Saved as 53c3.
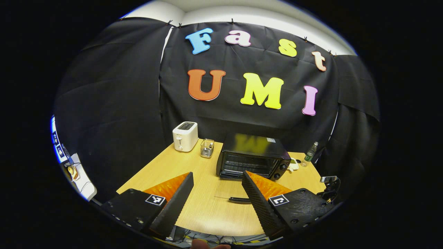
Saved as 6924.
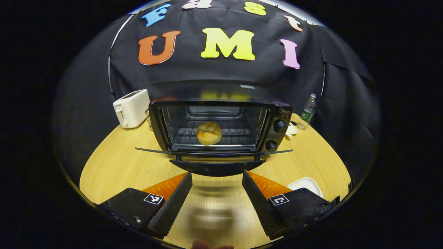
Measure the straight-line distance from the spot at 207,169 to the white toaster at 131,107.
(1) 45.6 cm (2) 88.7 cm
1
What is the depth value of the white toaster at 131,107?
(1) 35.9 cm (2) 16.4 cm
1
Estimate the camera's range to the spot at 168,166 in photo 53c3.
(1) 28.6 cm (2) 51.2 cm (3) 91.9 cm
2
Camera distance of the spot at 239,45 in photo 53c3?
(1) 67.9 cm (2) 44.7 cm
1
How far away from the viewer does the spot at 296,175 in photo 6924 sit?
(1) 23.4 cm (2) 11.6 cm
1
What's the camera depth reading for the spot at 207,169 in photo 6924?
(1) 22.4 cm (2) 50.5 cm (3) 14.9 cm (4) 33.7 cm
3
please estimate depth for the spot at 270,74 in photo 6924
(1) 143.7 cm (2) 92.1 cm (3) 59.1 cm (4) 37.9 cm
3
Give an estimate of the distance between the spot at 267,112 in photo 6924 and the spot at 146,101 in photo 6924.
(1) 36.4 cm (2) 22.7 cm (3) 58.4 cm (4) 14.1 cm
3
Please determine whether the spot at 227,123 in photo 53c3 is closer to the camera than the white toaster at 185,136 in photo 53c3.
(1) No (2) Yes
1
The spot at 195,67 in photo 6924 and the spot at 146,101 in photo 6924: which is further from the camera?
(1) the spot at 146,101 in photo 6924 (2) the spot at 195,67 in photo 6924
2
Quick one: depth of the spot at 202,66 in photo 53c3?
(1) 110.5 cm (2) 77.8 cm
2
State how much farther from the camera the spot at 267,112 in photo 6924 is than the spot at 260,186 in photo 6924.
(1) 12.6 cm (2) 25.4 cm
1
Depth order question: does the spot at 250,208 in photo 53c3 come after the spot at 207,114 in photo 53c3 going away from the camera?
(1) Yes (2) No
2
